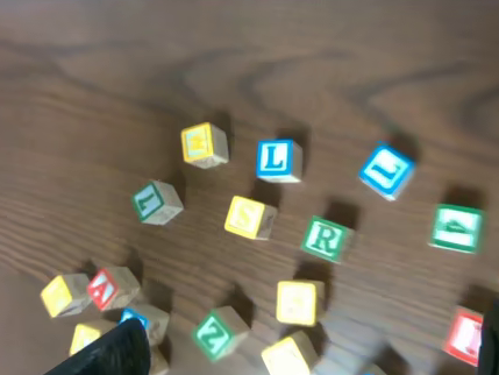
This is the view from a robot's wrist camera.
Query: Are my fingertips within 500 mm of the green-edged cube at pixel (458, 223)? (Y/N)
Result: Y.
Query: What distance separates the yellow-faced cube at pixel (298, 292) from the camera?
Result: 290 mm.
Query: How far are the tips of the gripper jaws from the blue cube at pixel (385, 174)?
Result: 204 mm.
Query: How far to the left or right of where the gripper is pointing is the yellow-faced cube at pixel (298, 292)?
Result: Left: 5 mm.
